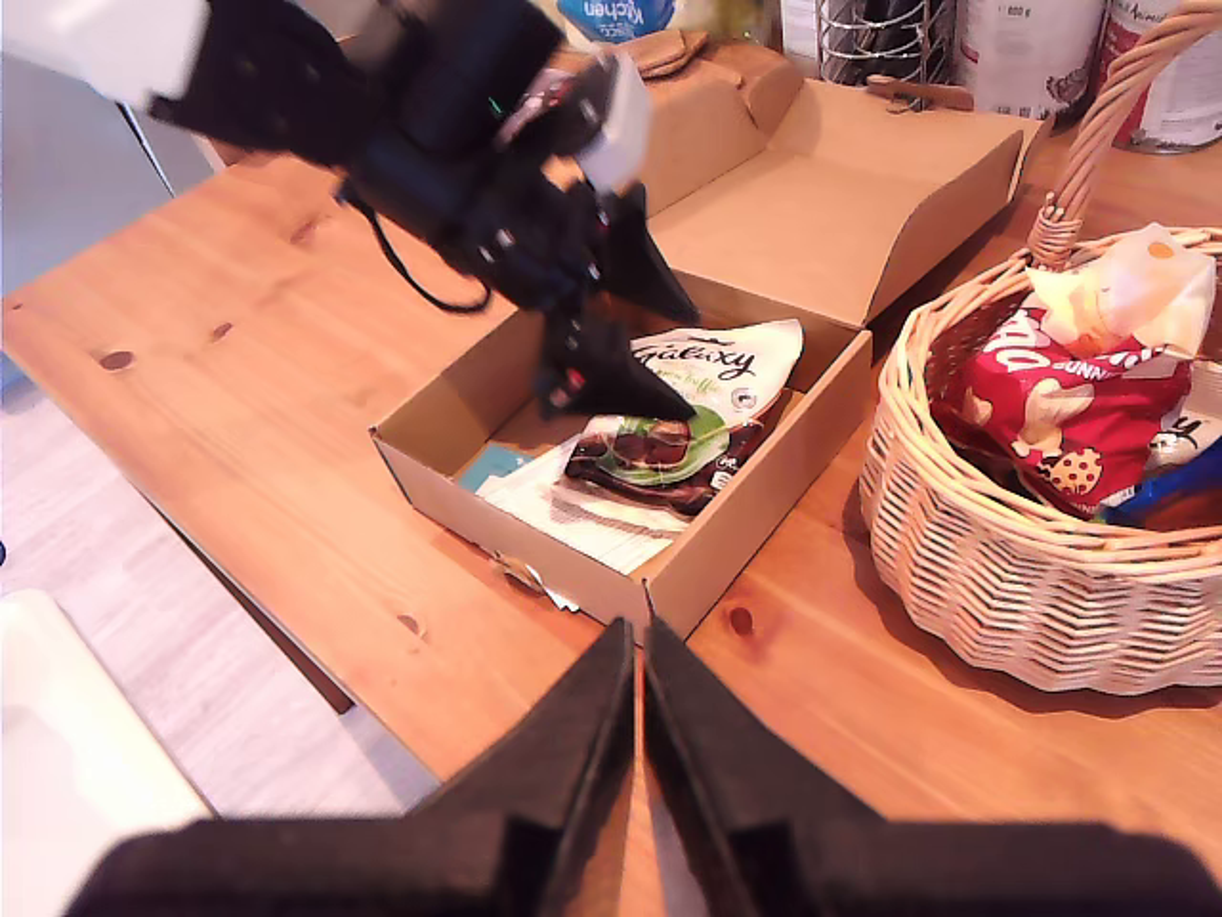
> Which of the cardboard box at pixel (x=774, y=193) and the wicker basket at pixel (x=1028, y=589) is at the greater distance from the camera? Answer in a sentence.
Measured from the camera, the farther of the cardboard box at pixel (x=774, y=193) and the wicker basket at pixel (x=1028, y=589) is the cardboard box.
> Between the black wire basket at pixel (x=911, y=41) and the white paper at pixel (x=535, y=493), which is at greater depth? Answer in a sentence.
Of the black wire basket at pixel (x=911, y=41) and the white paper at pixel (x=535, y=493), the one with the larger depth is the black wire basket.
